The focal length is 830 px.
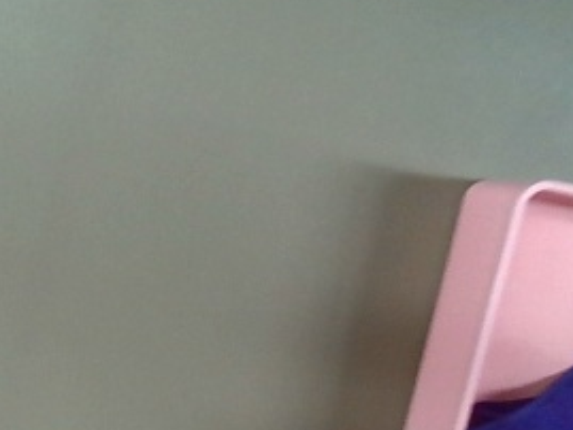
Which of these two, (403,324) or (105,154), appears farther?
(403,324)

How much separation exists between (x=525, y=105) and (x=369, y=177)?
10.2 cm

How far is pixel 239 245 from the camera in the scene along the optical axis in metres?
0.521

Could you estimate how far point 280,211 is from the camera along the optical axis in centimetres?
52.1

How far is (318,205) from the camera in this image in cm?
52.4

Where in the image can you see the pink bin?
(473, 401)

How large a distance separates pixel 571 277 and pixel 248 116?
0.755 ft

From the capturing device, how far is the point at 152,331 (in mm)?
521

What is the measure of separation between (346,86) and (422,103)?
48 mm

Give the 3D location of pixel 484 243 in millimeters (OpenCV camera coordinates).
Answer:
(107, 17, 474)

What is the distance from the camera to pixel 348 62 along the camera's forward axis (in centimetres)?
51.4

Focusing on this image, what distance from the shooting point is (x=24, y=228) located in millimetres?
500

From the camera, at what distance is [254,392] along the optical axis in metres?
0.537

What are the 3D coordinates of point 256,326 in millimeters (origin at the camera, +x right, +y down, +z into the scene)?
(-20, 72, 530)

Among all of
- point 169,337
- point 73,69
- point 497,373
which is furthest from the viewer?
point 497,373

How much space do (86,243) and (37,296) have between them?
0.047 metres

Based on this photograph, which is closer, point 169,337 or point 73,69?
point 73,69

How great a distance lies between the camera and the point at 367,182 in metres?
0.526
